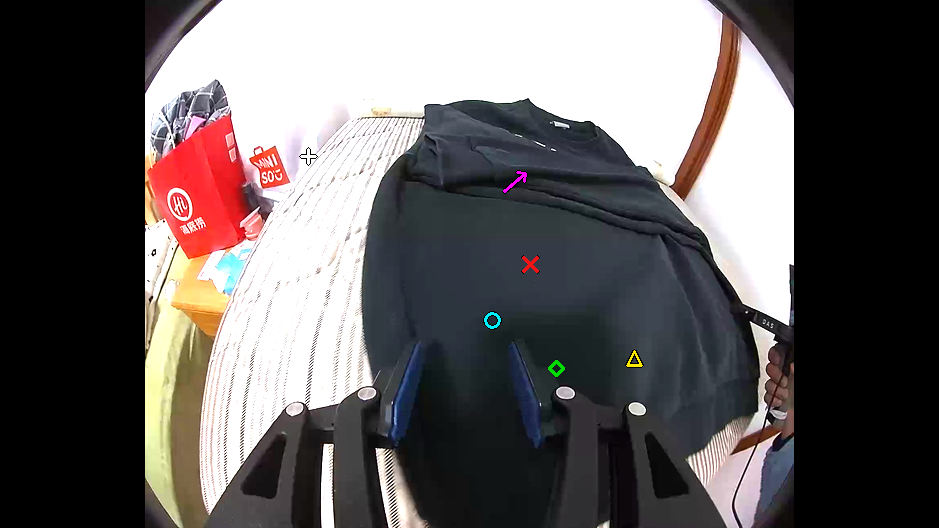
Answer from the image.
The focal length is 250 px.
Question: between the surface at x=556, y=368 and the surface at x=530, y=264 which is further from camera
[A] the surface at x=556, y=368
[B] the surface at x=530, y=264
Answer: [B] the surface at x=530, y=264

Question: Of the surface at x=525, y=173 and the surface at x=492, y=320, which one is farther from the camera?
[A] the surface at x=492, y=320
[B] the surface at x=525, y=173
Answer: [B] the surface at x=525, y=173

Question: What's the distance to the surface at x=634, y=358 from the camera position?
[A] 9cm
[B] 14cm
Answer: [B] 14cm

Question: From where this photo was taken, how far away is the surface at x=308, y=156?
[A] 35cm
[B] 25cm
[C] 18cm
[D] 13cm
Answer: [A] 35cm

